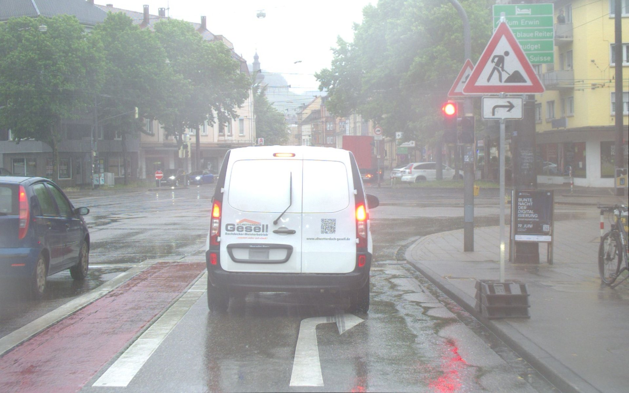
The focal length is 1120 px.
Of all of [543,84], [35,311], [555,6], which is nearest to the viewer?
[543,84]

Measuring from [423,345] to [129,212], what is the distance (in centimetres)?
409

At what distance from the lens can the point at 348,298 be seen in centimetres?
1162

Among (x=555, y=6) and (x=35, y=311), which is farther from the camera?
(x=555, y=6)

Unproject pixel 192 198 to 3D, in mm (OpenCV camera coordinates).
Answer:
(-1210, 60, 11358)

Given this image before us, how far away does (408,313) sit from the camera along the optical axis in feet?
37.1

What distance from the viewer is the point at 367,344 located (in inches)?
404

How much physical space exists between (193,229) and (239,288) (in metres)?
0.76

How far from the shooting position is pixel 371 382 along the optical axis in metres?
11.4

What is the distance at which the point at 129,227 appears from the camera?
13.2 m

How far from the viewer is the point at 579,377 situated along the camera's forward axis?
26.0ft

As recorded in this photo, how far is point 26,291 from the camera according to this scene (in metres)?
13.1

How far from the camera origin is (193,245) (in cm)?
1145

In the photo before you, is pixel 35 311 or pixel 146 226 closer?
pixel 146 226

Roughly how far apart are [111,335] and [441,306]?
3283mm

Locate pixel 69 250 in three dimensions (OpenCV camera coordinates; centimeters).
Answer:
(-283, 67, 1304)

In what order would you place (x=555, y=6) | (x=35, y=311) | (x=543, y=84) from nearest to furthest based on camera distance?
(x=543, y=84)
(x=35, y=311)
(x=555, y=6)

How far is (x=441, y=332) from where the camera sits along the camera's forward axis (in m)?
11.1

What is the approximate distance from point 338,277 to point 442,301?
255cm

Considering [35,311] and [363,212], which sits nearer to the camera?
[363,212]

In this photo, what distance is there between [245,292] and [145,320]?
107 centimetres

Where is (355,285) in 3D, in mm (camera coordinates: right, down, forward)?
(432, 935, 11350)

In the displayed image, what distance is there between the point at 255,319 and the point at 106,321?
152cm
